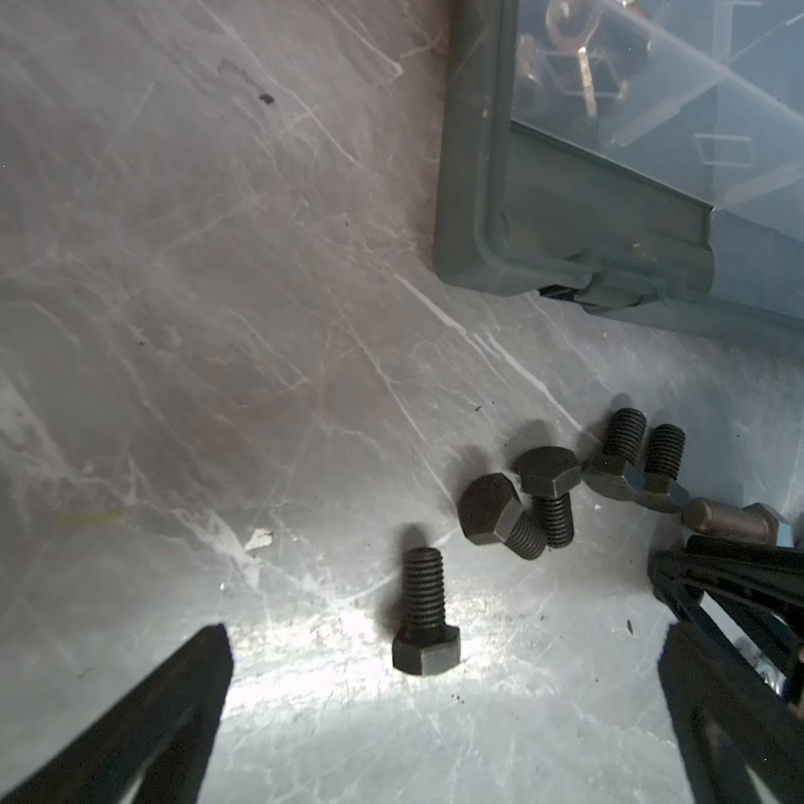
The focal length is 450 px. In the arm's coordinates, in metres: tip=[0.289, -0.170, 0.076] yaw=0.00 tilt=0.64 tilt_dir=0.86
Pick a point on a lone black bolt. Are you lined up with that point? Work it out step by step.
Lone black bolt: at (425, 611)
Where the gripper would land if it went straight down: (360, 557)
Error right in the picture ≈ 0.018 m
Error up in the picture ≈ -0.015 m
Picture right, in the arm's axes = (cos(yaw), sin(yaw)) = (cos(0.00), sin(0.00)) = (1.000, 0.000)
Picture up, in the arm's axes = (-sin(yaw), cos(yaw)) = (0.000, 1.000)
Move = error right × picture right + error up × picture up = 0.018 × (1.000, 0.000) + (-0.015) × (0.000, 1.000) = (0.018, -0.015) m
Target = tip + move = (0.289, -0.170) + (0.018, -0.015) = (0.307, -0.185) m
Distance to move = √(0.018² + (-0.015)²) = 0.023 m
Lined up (within 0.02 m)? 0.023 ≥ 0.02, so no
